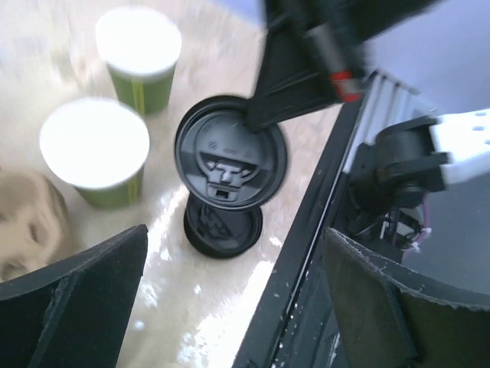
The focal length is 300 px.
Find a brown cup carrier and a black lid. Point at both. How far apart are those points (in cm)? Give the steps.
Brown cup carrier: at (24, 223), depth ≈ 28.4 cm
Black lid: at (230, 152), depth ≈ 24.6 cm
Offset in the image plane ≈ 21.1 cm
Depth offset = 28.4 - 24.6 = 3.8 cm
Distance = √(offset in the image plane² + depth offset²) = √(21.1² + 3.8²) = 21.4 cm
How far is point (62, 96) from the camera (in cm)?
39.6
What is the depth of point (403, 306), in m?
0.073
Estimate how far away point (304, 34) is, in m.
0.176
